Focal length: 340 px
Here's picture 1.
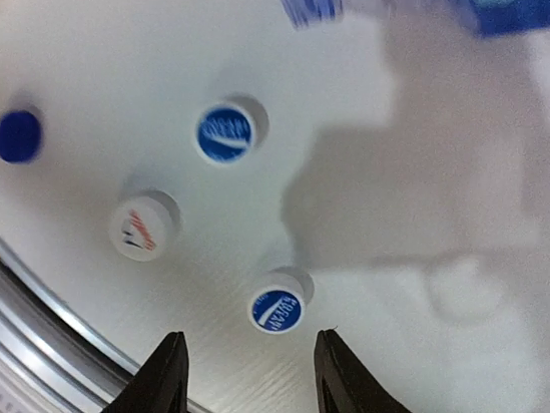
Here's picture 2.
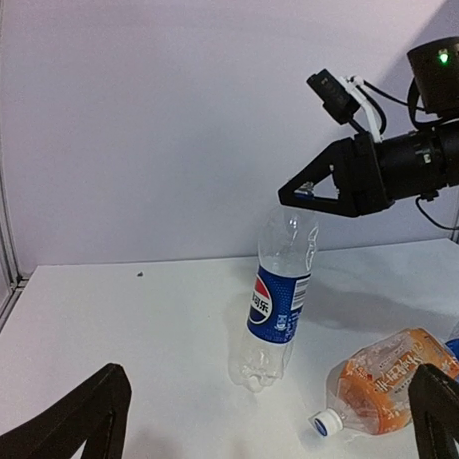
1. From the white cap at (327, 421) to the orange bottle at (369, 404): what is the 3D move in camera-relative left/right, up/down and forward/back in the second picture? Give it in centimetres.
5 to the right, 1 up and 1 forward
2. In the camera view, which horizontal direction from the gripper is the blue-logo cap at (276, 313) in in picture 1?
right
